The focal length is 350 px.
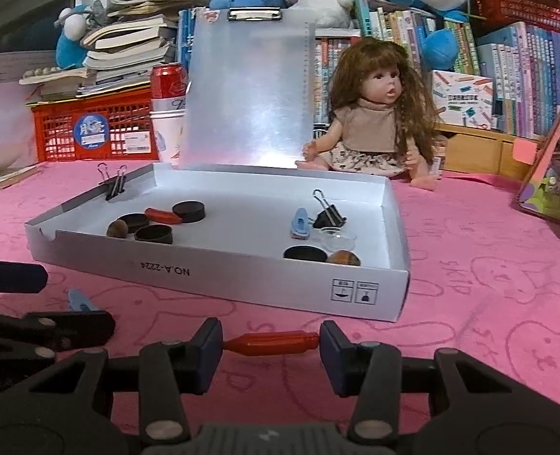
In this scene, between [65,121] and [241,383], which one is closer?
[241,383]

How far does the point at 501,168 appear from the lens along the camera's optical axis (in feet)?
1.821

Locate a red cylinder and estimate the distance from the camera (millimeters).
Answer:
(272, 343), 150 millimeters

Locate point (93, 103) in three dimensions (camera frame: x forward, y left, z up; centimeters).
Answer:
(65.1, 38.9, 26.5)

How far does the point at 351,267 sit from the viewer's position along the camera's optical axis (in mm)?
195

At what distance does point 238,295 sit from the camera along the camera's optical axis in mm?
220

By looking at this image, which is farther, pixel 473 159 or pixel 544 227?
pixel 473 159

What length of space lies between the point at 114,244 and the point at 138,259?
0.069 ft

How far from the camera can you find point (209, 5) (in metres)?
0.609

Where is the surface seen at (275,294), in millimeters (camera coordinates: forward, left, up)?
(213, 3, -40)

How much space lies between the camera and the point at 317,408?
14.7 centimetres

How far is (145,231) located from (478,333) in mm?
270

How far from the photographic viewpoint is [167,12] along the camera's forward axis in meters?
0.595

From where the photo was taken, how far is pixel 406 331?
7.81 inches

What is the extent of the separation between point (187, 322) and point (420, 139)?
456 millimetres

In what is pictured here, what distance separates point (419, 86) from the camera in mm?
505

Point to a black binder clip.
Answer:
(329,216)

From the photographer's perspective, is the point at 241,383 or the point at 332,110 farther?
the point at 332,110

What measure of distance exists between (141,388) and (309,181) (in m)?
0.363
